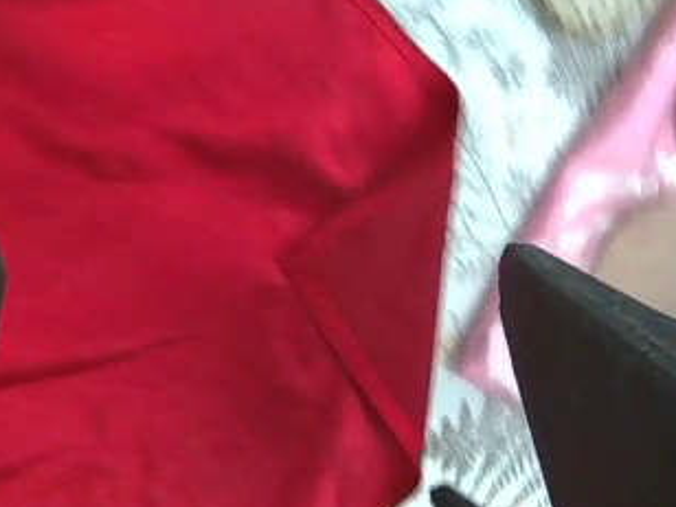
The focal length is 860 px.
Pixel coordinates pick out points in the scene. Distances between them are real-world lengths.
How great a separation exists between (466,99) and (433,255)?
2.54 inches

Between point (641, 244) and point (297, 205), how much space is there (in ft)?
0.567

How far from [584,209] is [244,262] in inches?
6.44

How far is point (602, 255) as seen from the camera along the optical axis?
0.413 metres

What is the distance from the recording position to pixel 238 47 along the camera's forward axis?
0.286 m

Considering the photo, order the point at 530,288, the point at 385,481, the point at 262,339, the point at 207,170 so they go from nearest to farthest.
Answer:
the point at 530,288 → the point at 207,170 → the point at 262,339 → the point at 385,481

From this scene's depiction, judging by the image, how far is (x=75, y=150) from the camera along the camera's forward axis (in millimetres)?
270

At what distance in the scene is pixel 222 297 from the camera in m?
0.318

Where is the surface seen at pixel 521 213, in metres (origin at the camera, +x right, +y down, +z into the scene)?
(0.079, -0.018, 0.386)

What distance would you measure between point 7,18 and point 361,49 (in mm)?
124

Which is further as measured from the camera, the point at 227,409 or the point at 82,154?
the point at 227,409

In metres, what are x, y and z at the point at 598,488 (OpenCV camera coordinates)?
(0.032, 0.029, 0.115)

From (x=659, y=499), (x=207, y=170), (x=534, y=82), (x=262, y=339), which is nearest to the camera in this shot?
(x=659, y=499)

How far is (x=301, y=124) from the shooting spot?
0.308 meters

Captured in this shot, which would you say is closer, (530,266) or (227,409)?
(530,266)

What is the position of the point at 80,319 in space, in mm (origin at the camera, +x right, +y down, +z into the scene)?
(-88, 22, 291)

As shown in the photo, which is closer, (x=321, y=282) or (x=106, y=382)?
(x=106, y=382)

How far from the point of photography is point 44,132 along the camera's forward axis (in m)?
0.263

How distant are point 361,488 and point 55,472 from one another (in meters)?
0.138

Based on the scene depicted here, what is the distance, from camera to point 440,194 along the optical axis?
1.149 ft

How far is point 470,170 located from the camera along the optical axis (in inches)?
14.26

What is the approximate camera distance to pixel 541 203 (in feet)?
1.267

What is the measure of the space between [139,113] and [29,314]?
76mm
